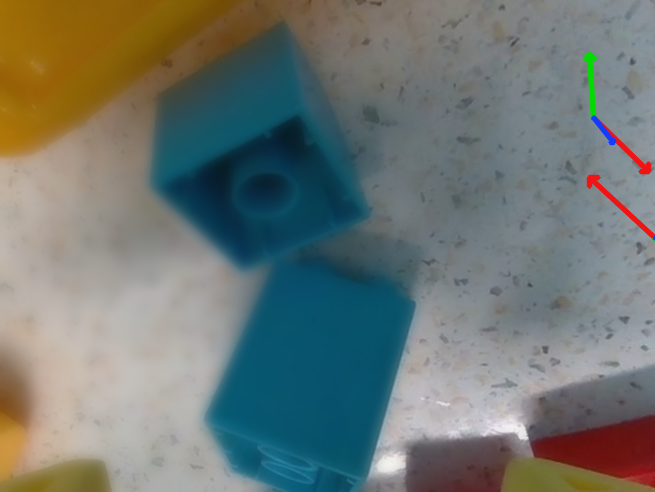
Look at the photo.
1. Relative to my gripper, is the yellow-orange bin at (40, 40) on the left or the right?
Left
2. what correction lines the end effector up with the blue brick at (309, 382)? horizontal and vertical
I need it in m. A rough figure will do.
0.00 metres to the right, then 0.01 metres up
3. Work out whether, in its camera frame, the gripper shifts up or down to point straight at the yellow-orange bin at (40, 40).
Up
